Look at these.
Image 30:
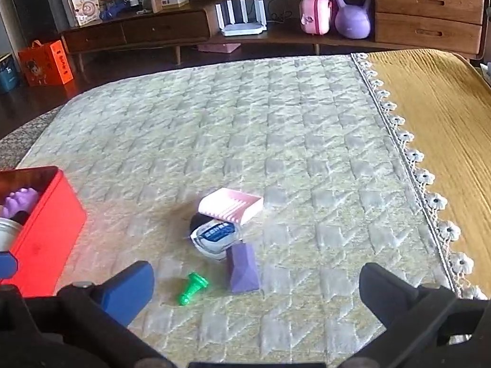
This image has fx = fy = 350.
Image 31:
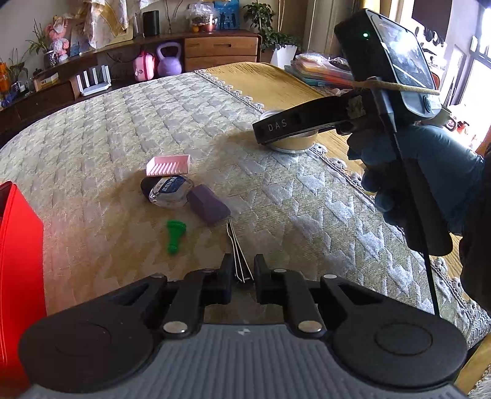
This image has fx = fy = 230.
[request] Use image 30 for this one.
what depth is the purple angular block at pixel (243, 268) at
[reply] It's roughly 0.252 m from the lens.
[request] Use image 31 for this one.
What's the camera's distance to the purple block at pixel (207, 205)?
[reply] Maybe 0.191 m.
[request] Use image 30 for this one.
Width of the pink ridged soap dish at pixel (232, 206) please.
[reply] Maybe 0.050 m.
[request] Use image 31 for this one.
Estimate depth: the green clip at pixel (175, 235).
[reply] 0.179 m from the camera.
